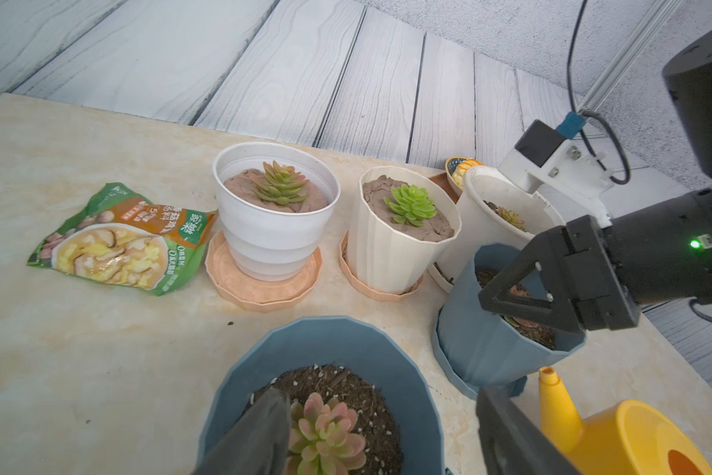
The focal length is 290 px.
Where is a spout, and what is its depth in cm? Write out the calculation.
Position in the image: (562, 424)
Endpoints: (540, 417), (572, 401)
Span in the image = sqrt((572 - 540)^2 + (417 - 401)^2) = 36 px
Physical span: about 3.4 cm
Depth = focal length * physical span / span in the image = 290 * 3.4 / 36 = 27.4 cm
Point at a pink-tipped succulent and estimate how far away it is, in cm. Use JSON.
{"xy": [324, 444], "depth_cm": 18.5}
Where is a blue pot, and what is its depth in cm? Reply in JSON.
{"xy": [491, 356], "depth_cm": 29.5}
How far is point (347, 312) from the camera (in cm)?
35.8
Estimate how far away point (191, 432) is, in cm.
23.6
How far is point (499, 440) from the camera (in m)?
0.08
